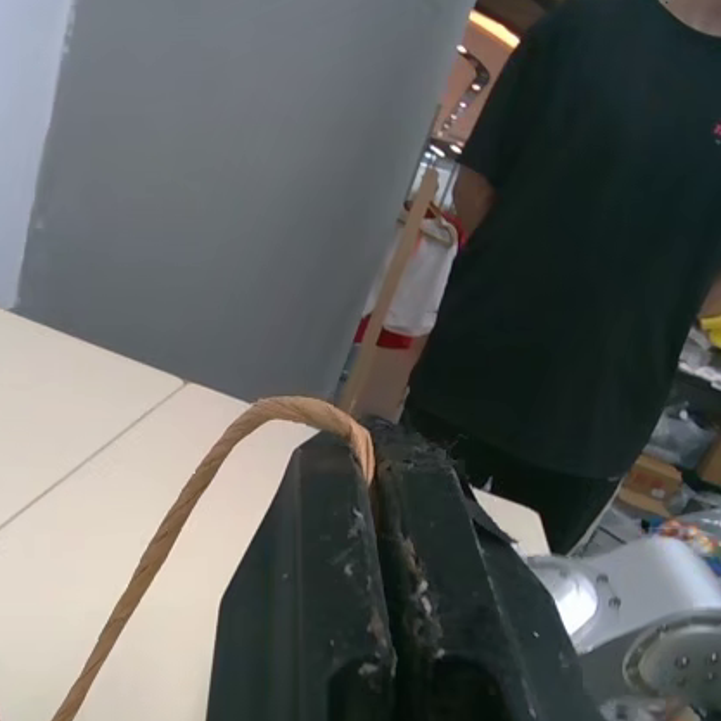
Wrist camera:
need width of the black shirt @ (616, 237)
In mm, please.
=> 372 millimeters.
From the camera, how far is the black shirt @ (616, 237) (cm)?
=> 87.6 centimeters.
